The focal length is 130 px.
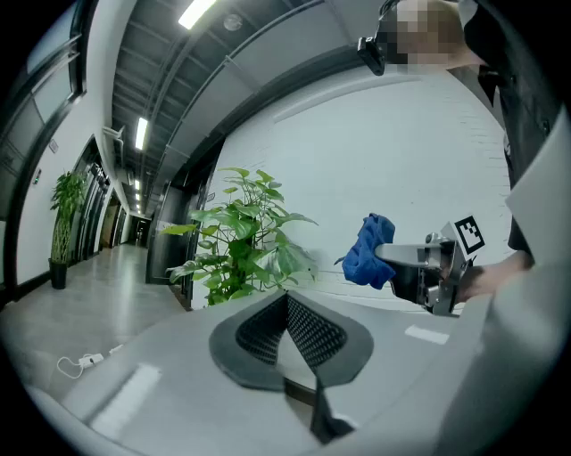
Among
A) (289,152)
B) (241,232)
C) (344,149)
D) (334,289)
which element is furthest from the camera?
(289,152)

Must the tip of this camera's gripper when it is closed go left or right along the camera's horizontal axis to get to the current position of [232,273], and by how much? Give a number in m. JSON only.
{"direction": "left", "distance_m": 0.262}

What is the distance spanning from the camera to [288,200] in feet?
3.394

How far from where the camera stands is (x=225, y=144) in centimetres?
222.4

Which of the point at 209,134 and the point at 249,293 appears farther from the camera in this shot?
the point at 209,134

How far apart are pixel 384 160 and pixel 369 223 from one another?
0.803m

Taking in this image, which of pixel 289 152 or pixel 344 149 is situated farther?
pixel 289 152

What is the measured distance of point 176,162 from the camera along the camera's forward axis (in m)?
2.637

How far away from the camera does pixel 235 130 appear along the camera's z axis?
2165mm

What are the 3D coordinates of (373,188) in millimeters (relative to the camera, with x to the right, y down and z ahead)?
(528, -223, 699)

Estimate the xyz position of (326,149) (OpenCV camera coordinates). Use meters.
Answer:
(0.331, -0.600, 0.940)

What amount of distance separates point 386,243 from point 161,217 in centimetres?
402.2

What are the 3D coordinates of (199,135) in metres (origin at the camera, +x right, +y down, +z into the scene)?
(-1.587, -1.685, 1.979)

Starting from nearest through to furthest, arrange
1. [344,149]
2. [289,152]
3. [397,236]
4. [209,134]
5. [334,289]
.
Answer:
[397,236] → [334,289] → [344,149] → [289,152] → [209,134]

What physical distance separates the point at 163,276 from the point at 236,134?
357.6cm

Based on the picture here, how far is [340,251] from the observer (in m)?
0.737

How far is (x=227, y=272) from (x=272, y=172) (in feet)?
3.209

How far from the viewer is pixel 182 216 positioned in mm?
3059

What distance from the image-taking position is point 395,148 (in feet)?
2.115

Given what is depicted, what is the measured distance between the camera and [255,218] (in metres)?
0.713

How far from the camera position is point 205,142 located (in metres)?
2.458

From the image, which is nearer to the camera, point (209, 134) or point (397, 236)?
point (397, 236)

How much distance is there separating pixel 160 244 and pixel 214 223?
2292 mm

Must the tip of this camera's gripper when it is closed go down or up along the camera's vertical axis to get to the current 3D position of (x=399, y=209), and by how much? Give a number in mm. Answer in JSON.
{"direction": "up", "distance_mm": 140}

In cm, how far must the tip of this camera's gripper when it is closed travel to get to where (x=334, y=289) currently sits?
72.6

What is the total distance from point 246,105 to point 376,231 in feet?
8.792

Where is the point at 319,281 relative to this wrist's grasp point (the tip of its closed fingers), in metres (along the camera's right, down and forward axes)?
(0.205, 0.287, 0.651)
